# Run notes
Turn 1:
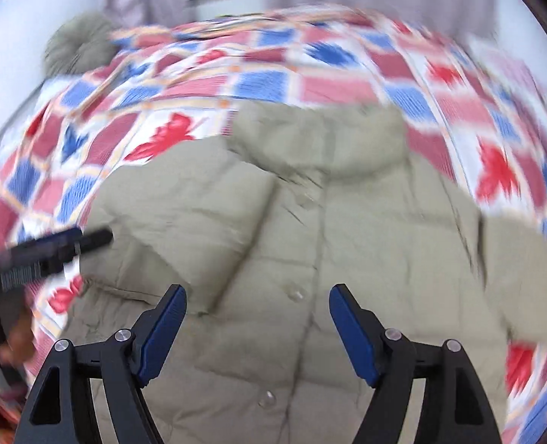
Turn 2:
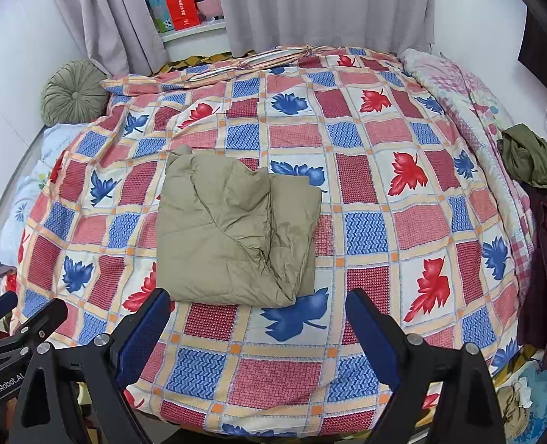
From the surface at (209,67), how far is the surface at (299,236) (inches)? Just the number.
32.0
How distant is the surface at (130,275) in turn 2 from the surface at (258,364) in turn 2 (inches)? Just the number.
13.7
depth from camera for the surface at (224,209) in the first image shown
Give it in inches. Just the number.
9.6
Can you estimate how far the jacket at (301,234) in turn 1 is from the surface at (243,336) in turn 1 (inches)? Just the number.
4.5
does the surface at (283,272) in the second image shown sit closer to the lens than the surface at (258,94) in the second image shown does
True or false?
true
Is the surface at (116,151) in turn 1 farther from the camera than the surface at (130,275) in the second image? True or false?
false
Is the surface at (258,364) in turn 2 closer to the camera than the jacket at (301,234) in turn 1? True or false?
false
